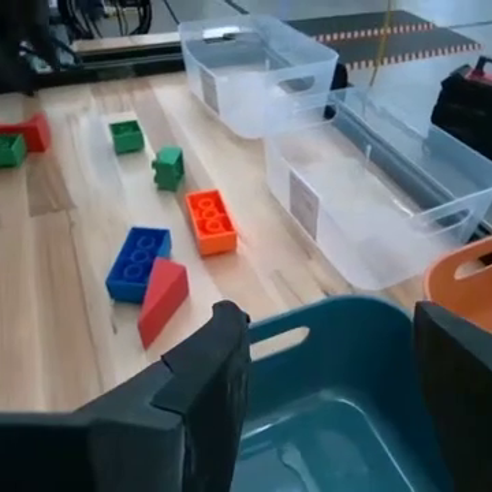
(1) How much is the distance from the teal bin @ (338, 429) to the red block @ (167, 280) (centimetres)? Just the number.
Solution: 15.5
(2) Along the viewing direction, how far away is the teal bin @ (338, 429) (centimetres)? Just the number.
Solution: 27.3
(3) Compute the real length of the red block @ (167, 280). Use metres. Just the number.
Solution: 0.055
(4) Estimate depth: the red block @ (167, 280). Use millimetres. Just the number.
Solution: 321
